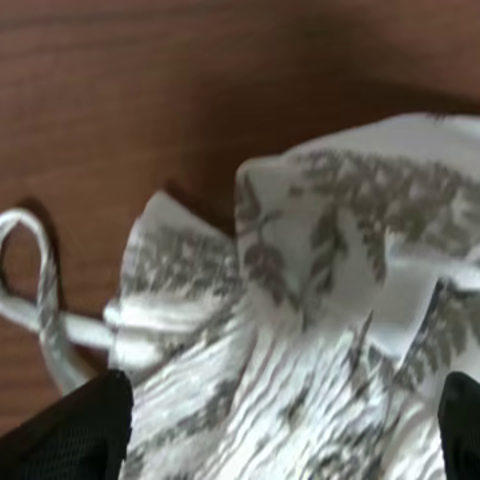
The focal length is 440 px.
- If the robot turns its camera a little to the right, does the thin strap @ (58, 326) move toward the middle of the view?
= no
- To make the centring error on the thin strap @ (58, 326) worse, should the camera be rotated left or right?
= right
